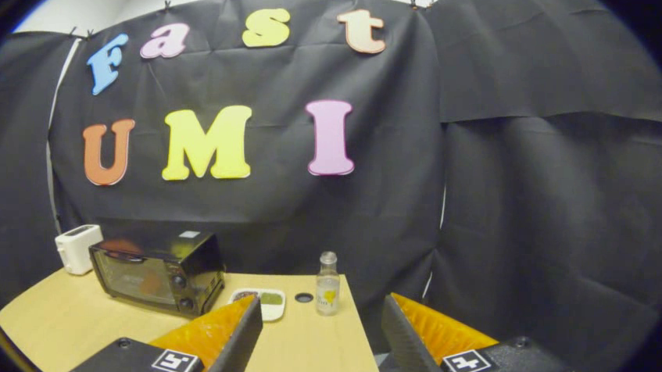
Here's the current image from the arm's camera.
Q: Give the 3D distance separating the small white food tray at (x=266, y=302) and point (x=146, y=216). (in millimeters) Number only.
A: 635
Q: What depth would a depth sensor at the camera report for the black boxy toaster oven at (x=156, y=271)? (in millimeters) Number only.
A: 457
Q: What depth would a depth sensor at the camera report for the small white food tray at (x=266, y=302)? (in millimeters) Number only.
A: 597
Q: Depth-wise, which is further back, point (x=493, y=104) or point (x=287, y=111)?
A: point (x=287, y=111)
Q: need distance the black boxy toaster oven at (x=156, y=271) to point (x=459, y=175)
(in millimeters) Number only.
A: 976
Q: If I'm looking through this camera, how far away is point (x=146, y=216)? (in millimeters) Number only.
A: 794
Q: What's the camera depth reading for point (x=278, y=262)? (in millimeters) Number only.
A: 883
